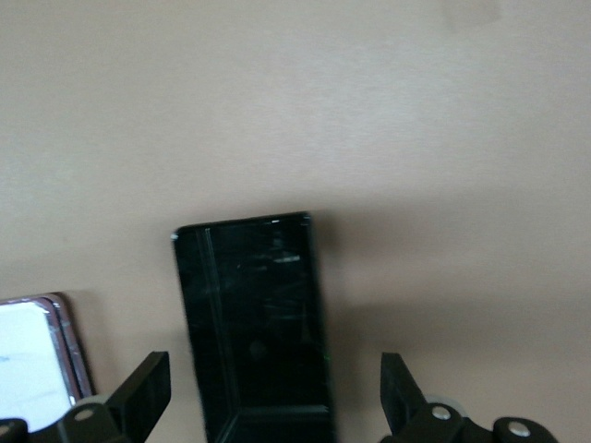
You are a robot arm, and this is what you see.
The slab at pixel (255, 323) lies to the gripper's left.
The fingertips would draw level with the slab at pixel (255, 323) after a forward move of 0.8 cm.
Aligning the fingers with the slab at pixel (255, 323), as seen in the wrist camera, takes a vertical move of 1.5 cm up.
